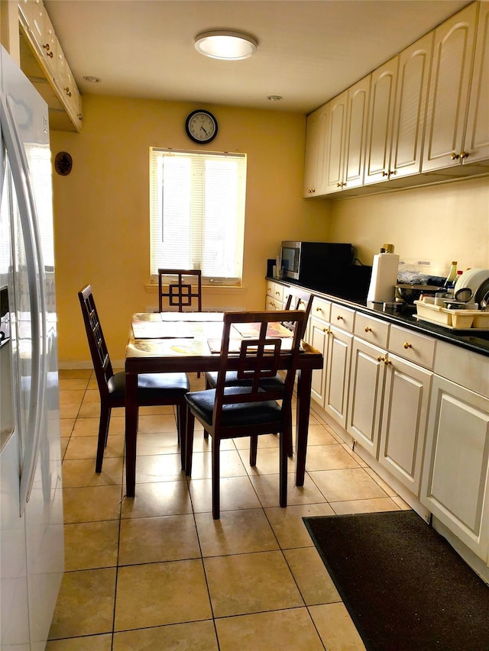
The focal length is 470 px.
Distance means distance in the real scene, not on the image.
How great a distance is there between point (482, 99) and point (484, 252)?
79 cm

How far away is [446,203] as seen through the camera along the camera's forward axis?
2.88 metres

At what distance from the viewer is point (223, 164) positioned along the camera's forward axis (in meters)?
4.45

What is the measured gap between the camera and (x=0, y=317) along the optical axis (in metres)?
0.95

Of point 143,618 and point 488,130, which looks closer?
point 143,618

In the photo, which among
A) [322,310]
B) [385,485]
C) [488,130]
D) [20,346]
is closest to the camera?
[20,346]

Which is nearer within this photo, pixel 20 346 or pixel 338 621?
pixel 20 346

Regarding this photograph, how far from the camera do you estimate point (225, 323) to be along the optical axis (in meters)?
1.91

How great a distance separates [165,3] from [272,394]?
2075 mm

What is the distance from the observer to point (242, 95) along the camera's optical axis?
12.8ft

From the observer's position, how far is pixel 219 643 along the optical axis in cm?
151

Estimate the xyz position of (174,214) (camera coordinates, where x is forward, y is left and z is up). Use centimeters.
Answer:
(443, 67, 106)

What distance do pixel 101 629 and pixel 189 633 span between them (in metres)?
0.29

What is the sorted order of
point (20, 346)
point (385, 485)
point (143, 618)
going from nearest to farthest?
point (20, 346)
point (143, 618)
point (385, 485)

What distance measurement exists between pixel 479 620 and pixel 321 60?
10.3ft

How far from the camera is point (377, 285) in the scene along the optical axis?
110 inches

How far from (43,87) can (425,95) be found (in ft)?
7.11

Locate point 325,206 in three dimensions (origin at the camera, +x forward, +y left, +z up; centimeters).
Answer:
(467, -82, 120)

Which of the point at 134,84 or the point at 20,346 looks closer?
the point at 20,346

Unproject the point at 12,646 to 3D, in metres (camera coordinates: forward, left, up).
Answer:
(1.03, 0.51, -0.71)

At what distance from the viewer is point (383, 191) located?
3.55 meters

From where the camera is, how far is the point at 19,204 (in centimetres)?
102

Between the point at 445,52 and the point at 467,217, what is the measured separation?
2.89 feet
